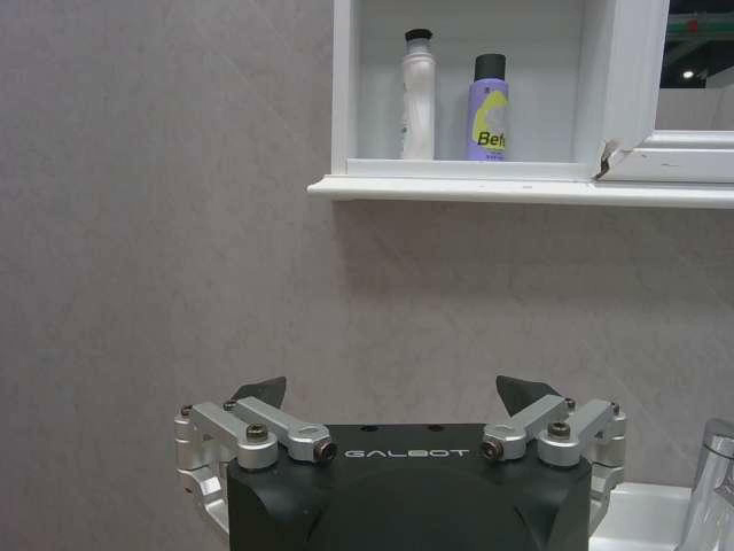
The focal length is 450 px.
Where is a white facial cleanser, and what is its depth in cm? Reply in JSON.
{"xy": [419, 94], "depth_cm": 50.8}
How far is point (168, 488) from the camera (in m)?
0.70
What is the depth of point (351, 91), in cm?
50.4
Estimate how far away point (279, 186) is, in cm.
60.2
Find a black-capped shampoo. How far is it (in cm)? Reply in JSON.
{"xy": [492, 109], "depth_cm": 49.7}
